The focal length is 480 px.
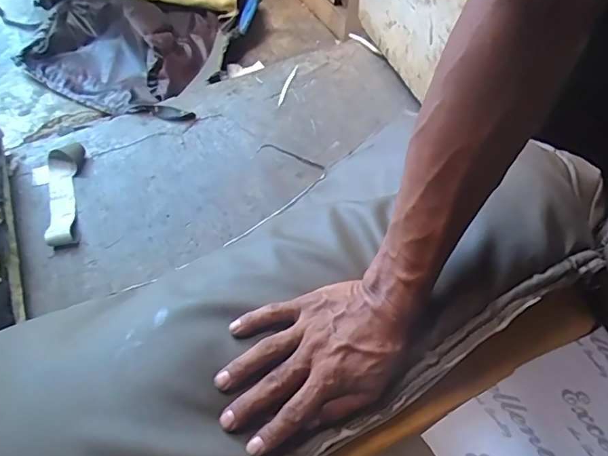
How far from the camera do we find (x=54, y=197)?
103.7 centimetres

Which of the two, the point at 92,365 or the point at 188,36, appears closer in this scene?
the point at 92,365

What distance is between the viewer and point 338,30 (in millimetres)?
1434

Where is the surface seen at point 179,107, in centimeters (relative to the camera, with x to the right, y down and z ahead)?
(-30.2, -29.0, 115.1)

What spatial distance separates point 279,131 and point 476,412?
82.0 centimetres

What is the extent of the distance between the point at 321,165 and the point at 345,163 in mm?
415

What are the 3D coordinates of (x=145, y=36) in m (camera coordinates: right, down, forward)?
(-0.423, -0.508, 1.270)

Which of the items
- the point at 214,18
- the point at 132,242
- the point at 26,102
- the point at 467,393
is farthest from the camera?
the point at 214,18

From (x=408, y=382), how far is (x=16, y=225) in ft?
3.048

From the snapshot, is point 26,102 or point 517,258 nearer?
point 517,258

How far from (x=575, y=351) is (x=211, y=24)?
1376 mm

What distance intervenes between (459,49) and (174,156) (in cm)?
88.2

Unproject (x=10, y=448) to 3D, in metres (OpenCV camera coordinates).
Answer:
(-0.235, 0.176, 0.367)

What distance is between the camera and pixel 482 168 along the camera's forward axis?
353 mm

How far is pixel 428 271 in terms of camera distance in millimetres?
386

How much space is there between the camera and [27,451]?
0.363 meters

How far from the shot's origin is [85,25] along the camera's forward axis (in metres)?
1.479

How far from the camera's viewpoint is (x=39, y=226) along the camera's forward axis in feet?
3.295

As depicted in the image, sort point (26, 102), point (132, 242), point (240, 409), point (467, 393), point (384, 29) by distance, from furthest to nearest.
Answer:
point (26, 102)
point (384, 29)
point (132, 242)
point (467, 393)
point (240, 409)

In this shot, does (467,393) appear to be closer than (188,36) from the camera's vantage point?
Yes

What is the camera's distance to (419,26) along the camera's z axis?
3.302 feet

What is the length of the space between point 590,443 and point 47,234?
97.0 centimetres

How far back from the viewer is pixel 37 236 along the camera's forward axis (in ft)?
3.230
